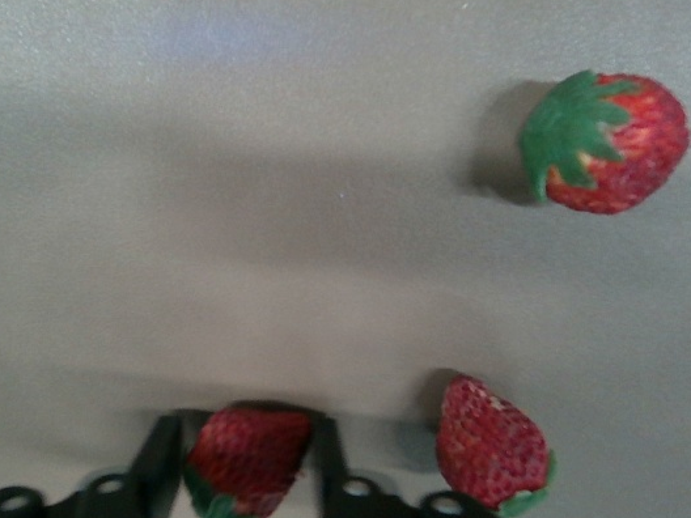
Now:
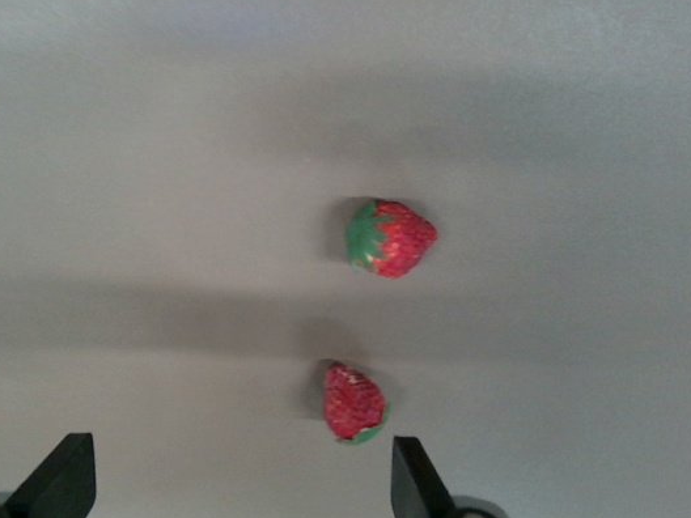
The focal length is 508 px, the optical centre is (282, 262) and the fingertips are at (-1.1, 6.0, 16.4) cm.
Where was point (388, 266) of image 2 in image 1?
[620, 175]
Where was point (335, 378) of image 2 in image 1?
[467, 398]
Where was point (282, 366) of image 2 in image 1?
[370, 375]
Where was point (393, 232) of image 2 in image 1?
[640, 108]
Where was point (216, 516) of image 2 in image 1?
out of view
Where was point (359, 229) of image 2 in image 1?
[567, 109]
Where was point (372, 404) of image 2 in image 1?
[534, 448]
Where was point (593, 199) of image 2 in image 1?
out of view
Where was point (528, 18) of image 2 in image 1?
out of view
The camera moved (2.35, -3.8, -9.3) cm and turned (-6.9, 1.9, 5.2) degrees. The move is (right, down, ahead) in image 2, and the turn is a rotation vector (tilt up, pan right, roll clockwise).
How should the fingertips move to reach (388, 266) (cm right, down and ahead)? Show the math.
Match in image 1: (620, 175)
Lens distortion: small
Without the rotation = (620, 175) rotated by (6.9, -1.9, -5.2) degrees = (594, 83)
Parallax in x = 594 - 388 = 206 px
Pixels from centre = 594 - 282 = 312 px
Depth = (focal length * move right - pixels from centre * move ahead) / parallax = (508 * 2.35 - 312 * (-9.3)) / 206 = (1193.8 - (-2901.6)) / 206 = 4095.4 / 206 = 19.9 cm
Right of the camera = (x - centre x) * depth / focal length = (388 - 282) * 19.9 / 508 = 4.2 cm
Down from the camera = (y - centre y) * depth / focal length = (266 - 262) * 19.9 / 508 = 0.2 cm
From the fingertips = (right, down, depth) - fingertips = (4.2, 0.2, 19.9) - (-1.1, 6.0, 16.4) = (5.3, -5.8, 3.5) cm
Between the fingers? no
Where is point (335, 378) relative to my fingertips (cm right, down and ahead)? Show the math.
Match in image 1: (467, 398)
Lens distortion: small
Without the rotation = (467, 398) rotated by (6.9, -1.9, -5.2) degrees = (453, 317)
Parallax in x = 453 - 335 = 118 px
Pixels from centre = 453 - 282 = 171 px
Depth = (focal length * move right - pixels from centre * move ahead) / parallax = (508 * 2.35 - 171 * (-9.3)) / 118 = (1193.8 - (-1590.3)) / 118 = 2784.1 / 118 = 23.6 cm
Right of the camera = (x - centre x) * depth / focal length = (335 - 282) * 23.6 / 508 = 2.5 cm
Down from the camera = (y - centre y) * depth / focal length = (378 - 262) * 23.6 / 508 = 5.4 cm
From the fingertips = (right, down, depth) - fingertips = (2.5, 5.4, 23.6) - (-1.1, 6.0, 16.4) = (3.6, -0.6, 7.2) cm
Between the fingers? no
